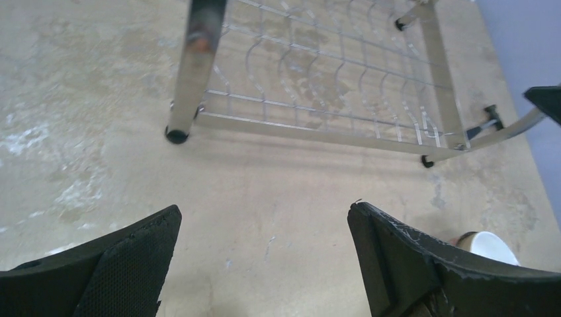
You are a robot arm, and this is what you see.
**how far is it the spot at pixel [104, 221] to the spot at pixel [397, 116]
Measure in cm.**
41.6

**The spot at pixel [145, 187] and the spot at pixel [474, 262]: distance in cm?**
26.8

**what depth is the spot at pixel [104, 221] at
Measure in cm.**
24.8

